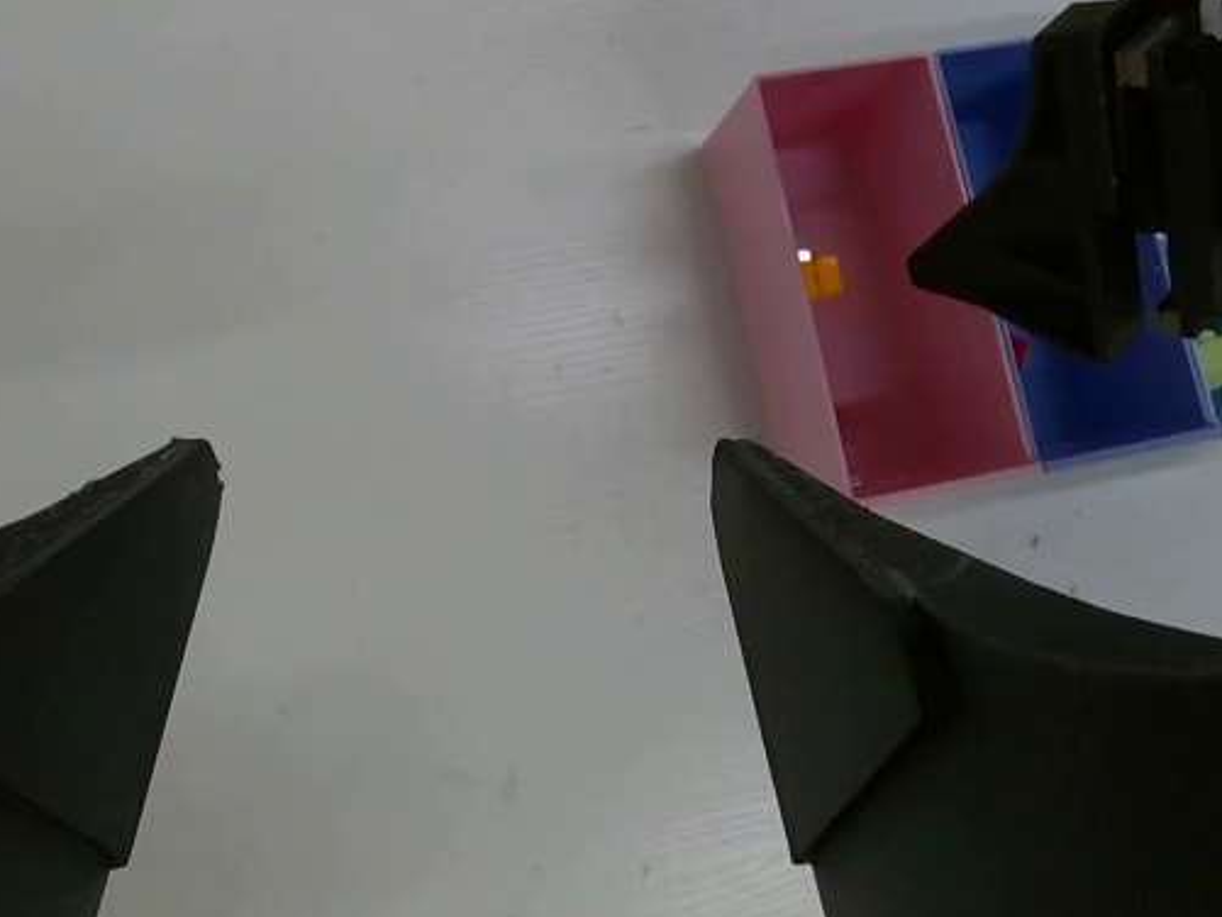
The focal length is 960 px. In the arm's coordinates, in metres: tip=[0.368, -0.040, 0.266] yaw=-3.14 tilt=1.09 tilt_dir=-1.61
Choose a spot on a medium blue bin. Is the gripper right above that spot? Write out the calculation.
Medium blue bin: pixel (1140, 403)
Going straight down, the gripper lands at: (434, 515)
Error right in the picture: about 0.286 m
Error up in the picture: about 0.043 m
Picture right, in the arm's axes = (cos(yaw), sin(yaw)) = (cos(-3.14), sin(-3.14)) = (-1.000, -0.002)
Picture up, in the arm's axes = (-sin(yaw), cos(yaw)) = (0.002, -1.000)
Move = error right * picture right + error up * picture up = 0.286 * (-1.000, -0.002) + 0.043 * (0.002, -1.000) = (-0.286, -0.044) m
New position = tip + move = (0.368, -0.040) + (-0.286, -0.044) = (0.082, -0.084) m
Length of the move = sqrt((-0.286)^2 + (-0.044)^2) = 0.289 m
Lined up (within 0.02 m)? 0.289 >= 0.02, so no
